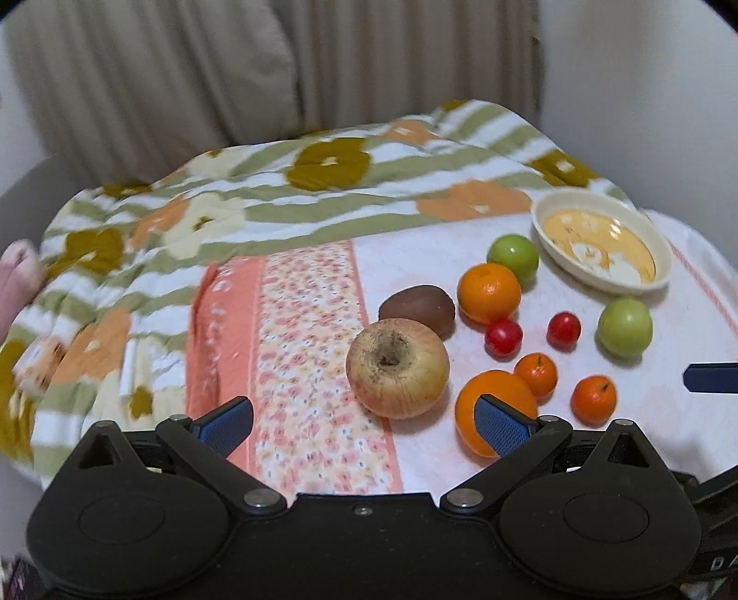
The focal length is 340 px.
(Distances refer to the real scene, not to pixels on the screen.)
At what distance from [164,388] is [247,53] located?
41.38 inches

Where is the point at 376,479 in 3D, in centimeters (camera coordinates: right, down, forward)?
(0.9, 11.3, 22.6)

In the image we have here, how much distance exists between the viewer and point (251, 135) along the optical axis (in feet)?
3.653

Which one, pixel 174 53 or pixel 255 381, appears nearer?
pixel 255 381

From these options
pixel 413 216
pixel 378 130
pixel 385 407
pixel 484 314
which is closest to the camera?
pixel 385 407

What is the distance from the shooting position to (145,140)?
108.8 cm

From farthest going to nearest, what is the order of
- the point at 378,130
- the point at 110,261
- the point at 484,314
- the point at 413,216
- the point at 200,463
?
the point at 378,130 → the point at 110,261 → the point at 413,216 → the point at 484,314 → the point at 200,463

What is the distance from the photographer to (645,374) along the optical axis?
9.35 inches

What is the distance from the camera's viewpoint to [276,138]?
1.121 m

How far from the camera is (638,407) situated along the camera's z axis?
22.0cm

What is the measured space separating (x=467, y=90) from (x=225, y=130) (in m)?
1.009

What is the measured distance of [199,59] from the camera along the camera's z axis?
0.865 meters

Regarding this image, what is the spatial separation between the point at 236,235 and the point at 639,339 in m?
0.807

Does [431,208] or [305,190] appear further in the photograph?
[305,190]

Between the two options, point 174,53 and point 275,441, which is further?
point 174,53

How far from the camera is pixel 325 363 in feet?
0.978

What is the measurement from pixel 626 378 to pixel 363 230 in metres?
0.582

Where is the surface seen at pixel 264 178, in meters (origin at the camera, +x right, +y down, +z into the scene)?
(-0.296, -0.427, 0.944)

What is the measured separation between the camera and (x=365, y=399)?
228 millimetres

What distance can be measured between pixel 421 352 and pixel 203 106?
132.4 cm

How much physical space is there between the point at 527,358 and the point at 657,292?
0.236m

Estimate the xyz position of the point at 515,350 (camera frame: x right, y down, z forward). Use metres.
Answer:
(0.128, 0.025, 0.268)

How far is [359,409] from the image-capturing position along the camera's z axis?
0.871ft
